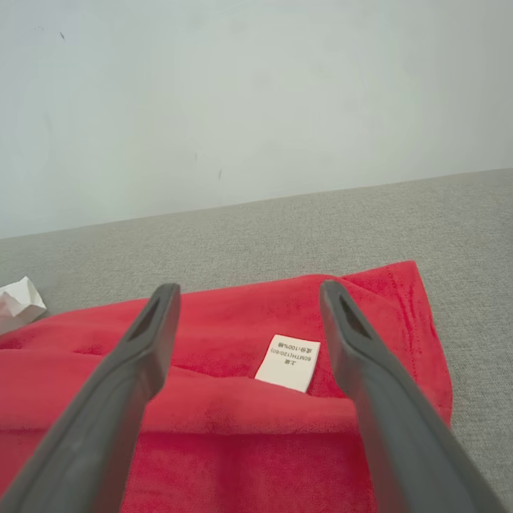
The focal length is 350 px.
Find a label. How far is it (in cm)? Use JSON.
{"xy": [291, 362], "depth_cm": 18.9}
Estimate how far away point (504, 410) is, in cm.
16.6
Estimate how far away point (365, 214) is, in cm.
34.9
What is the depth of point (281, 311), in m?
0.22
